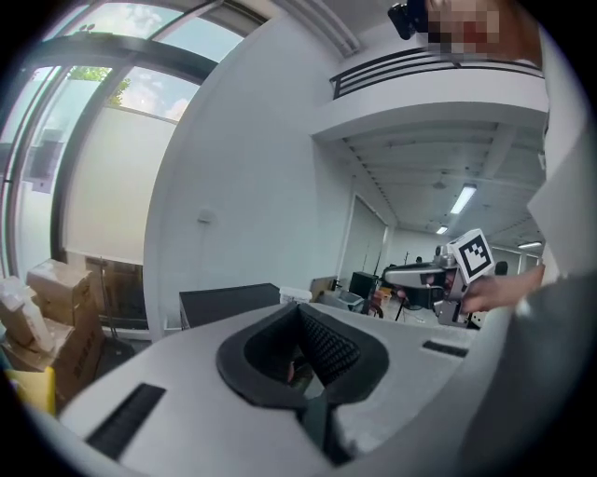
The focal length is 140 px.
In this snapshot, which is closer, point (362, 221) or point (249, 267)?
point (249, 267)

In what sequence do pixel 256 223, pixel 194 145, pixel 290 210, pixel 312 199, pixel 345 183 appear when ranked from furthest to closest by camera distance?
1. pixel 345 183
2. pixel 312 199
3. pixel 290 210
4. pixel 256 223
5. pixel 194 145

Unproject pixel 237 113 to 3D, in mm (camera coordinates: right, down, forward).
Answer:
(-483, -983, 853)

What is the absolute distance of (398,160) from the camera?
1.771 m

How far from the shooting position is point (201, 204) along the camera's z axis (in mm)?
848

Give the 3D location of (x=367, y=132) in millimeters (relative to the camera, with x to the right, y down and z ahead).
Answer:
(893, -1347, 1473)

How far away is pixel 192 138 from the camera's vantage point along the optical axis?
70.1 centimetres

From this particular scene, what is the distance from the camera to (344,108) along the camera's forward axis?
44.06 inches

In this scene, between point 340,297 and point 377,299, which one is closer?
point 340,297

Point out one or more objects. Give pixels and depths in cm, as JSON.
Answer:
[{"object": "machine", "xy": [229, 299], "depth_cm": 64.3}]

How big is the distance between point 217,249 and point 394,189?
11.633ft

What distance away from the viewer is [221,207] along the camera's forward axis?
0.948 m

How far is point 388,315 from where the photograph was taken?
2.937m

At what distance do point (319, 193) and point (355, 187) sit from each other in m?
1.091

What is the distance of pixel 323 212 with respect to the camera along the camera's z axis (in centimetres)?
180.5

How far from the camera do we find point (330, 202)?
1888mm

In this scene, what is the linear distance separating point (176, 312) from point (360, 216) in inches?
131.42

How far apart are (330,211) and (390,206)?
3.169 m
